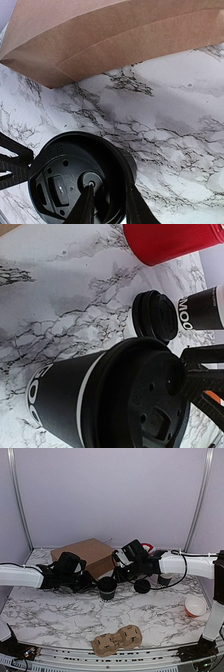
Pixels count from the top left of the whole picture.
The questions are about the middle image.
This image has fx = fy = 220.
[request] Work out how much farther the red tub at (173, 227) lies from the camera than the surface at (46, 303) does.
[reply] From the camera, the red tub at (173, 227) is more distant than the surface at (46, 303) by 6.9 centimetres.
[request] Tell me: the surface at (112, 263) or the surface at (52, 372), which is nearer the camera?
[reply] Weighing the surface at (112, 263) against the surface at (52, 372) for camera distance, the nearer is the surface at (52, 372).
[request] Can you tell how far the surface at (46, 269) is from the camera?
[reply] Seen from the camera, the surface at (46, 269) lies at a depth of 21.2 centimetres.
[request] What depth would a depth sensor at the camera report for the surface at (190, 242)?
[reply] The camera depth at the surface at (190, 242) is 28.6 centimetres.
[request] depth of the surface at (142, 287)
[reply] Along the camera's viewing axis, the surface at (142, 287) is 33.9 centimetres out.
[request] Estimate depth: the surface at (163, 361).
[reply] The surface at (163, 361) sits 11.9 centimetres from the camera.
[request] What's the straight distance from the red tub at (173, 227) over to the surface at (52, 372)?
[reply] The straight-line distance between the red tub at (173, 227) and the surface at (52, 372) is 25.8 centimetres.
